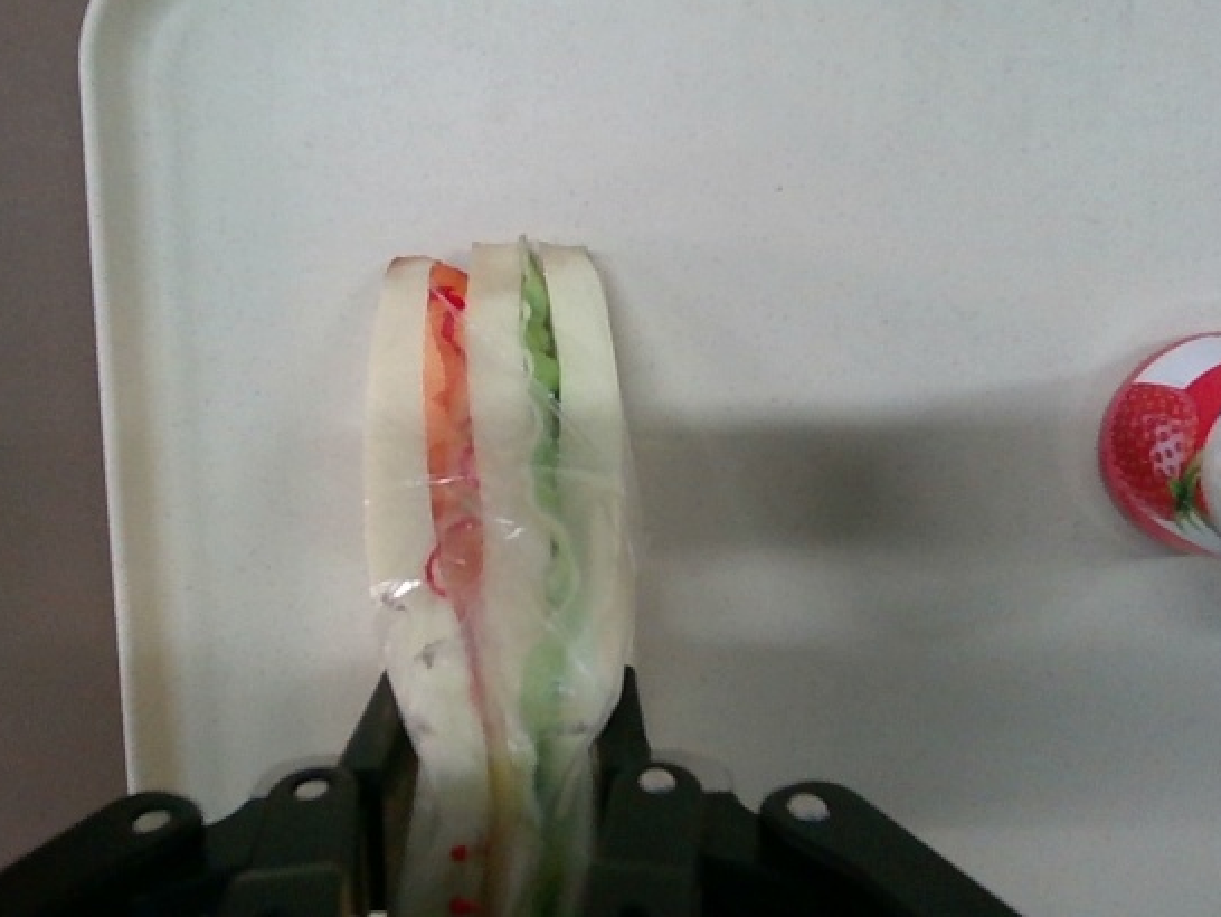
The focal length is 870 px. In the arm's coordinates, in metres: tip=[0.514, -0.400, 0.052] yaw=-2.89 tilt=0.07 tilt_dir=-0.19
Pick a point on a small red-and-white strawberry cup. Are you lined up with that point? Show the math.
Small red-and-white strawberry cup: at (1188, 443)
Spot straight below the gripper: (499, 671)
Gap right in the picture ≈ 0.134 m
Gap up in the picture ≈ 0.039 m
Picture right, in the arm's axes = (cos(yaw), sin(yaw)) = (cos(-2.89), sin(-2.89)) = (-0.969, -0.249)
Picture up, in the arm's axes = (-sin(yaw), cos(yaw)) = (0.249, -0.969)
Move = gap right × picture right + gap up × picture up = 0.134 × (-0.969, -0.249) + 0.039 × (0.249, -0.969) = (-0.120, -0.071) m
New position = tip + move = (0.514, -0.400) + (-0.120, -0.071) = (0.394, -0.471) m
Distance to move = √((-0.120)² + (-0.071)²) = 0.139 m
Lined up (within 0.02 m)? 0.139 ≥ 0.02, so no
